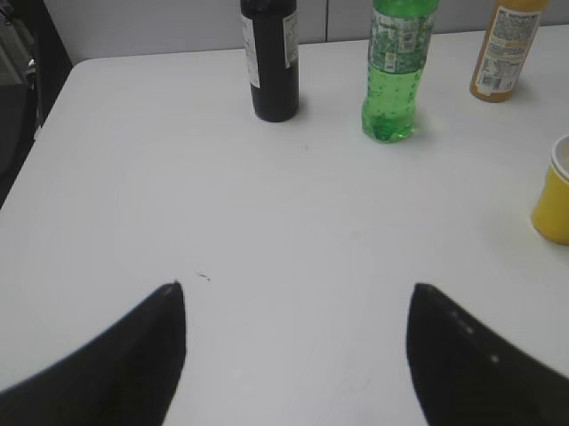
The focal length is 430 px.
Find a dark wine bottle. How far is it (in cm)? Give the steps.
Position in the image: (270, 58)
Edges: (247, 61), (298, 59)
Size in pixels = sqrt((298 - 247)^2 + (61 - 59)^2) = 51 px
True size ≈ 5.7 cm
Depth = focal length * true size / size in pixels = 430 * 5.7 / 51 = 48.1 cm
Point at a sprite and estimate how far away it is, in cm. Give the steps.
Position in the image: (393, 67)
Edges: (368, 67), (422, 72)
Size in pixels = sqrt((422 - 368)^2 + (72 - 67)^2) = 54 px
True size ≈ 5.4 cm
Depth = focal length * true size / size in pixels = 430 * 5.4 / 54 = 43.0 cm
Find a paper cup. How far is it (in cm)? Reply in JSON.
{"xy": [555, 191], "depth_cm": 35.8}
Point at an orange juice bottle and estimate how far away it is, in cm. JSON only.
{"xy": [505, 52], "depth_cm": 48.7}
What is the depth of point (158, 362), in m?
0.098
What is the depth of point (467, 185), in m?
0.441
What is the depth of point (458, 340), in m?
0.090
